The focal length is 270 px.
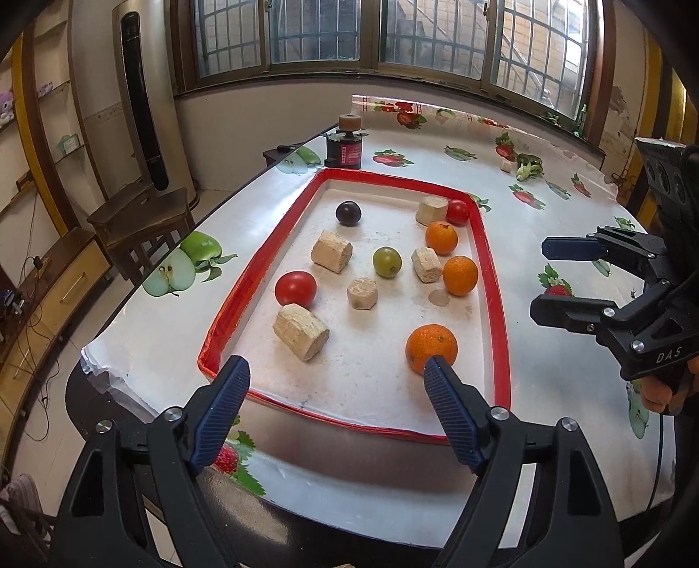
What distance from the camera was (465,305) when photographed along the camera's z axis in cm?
22.3

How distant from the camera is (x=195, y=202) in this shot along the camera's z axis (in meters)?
1.825

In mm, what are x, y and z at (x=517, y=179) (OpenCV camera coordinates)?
(389, -229, 448)

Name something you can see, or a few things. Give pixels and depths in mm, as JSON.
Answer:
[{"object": "wooden chair", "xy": [140, 227], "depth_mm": 854}]

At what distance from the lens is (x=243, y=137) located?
152.8 cm

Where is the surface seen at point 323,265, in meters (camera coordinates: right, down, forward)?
(-0.011, -0.020, 0.250)

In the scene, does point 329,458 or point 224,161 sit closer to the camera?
point 329,458

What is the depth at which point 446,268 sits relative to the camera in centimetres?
22.2

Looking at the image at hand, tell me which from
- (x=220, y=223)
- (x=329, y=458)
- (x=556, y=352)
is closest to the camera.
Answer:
(x=329, y=458)

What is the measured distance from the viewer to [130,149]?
1.325m

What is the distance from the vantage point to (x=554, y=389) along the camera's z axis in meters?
0.162

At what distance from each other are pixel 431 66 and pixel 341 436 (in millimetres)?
1698

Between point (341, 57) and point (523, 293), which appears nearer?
point (523, 293)

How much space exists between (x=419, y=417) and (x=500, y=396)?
0.058 meters

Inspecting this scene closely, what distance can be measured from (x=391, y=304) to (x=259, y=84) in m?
1.674

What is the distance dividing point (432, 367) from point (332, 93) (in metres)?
1.542

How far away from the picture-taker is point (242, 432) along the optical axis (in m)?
0.149

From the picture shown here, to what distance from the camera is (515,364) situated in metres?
0.183
